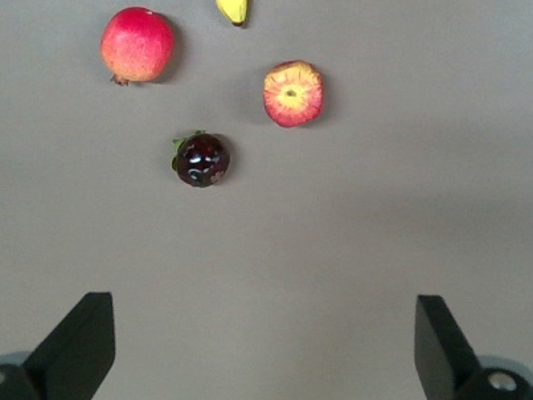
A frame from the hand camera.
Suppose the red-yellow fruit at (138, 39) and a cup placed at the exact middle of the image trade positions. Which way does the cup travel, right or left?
Left

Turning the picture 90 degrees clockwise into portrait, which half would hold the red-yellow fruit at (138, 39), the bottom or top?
Top

